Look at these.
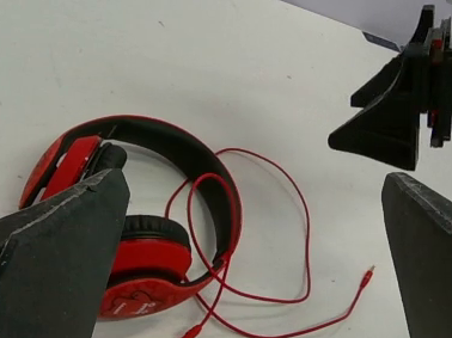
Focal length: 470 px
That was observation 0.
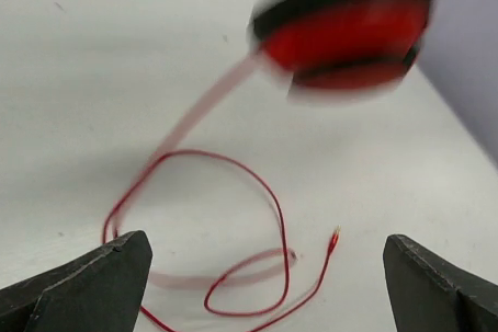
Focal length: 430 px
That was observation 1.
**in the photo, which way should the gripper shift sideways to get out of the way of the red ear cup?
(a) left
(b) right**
a

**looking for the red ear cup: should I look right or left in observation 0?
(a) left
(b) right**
a

